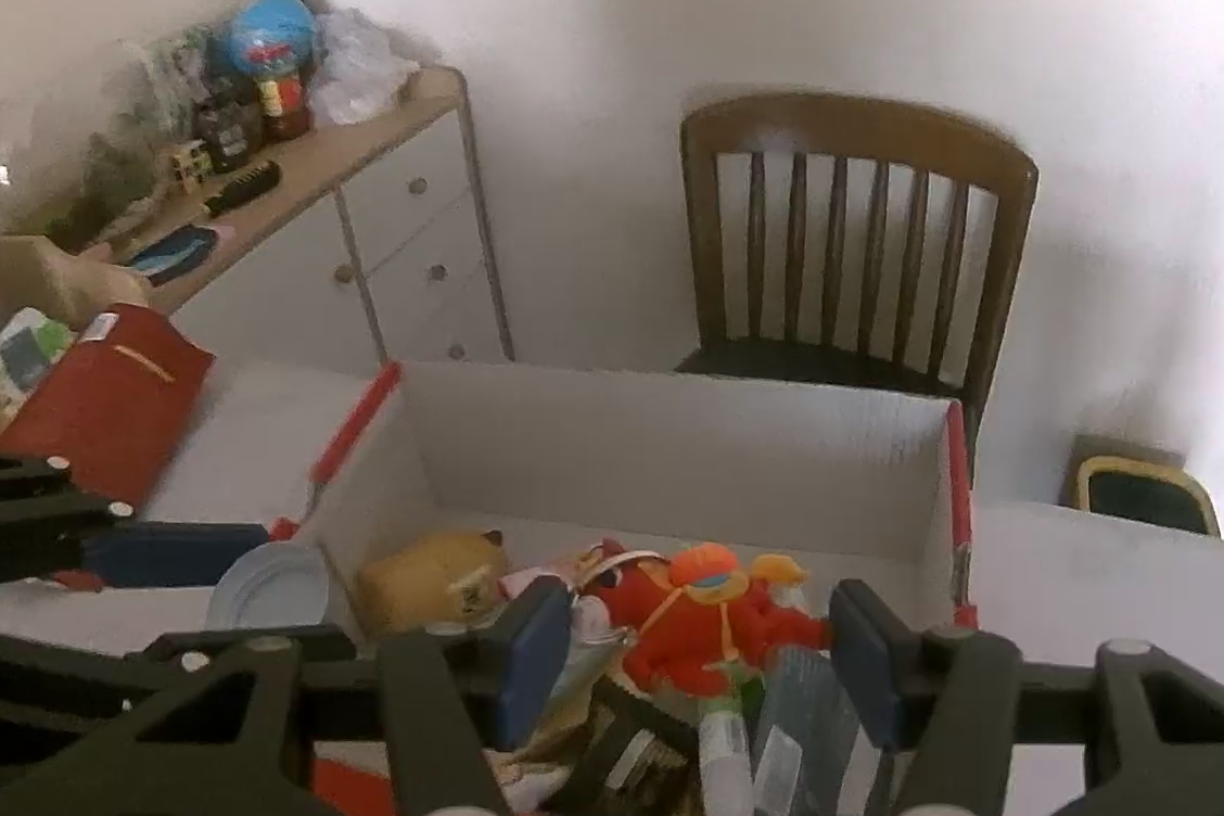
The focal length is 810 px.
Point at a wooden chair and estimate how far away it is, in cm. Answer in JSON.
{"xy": [852, 242], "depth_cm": 105.5}
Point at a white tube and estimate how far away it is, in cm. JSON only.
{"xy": [727, 752], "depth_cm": 26.0}
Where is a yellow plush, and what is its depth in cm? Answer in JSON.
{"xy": [434, 578], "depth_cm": 35.3}
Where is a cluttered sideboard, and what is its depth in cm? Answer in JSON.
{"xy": [364, 209], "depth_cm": 90.2}
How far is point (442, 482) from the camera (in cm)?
43.2
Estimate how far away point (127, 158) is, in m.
0.75
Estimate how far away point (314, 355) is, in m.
0.85
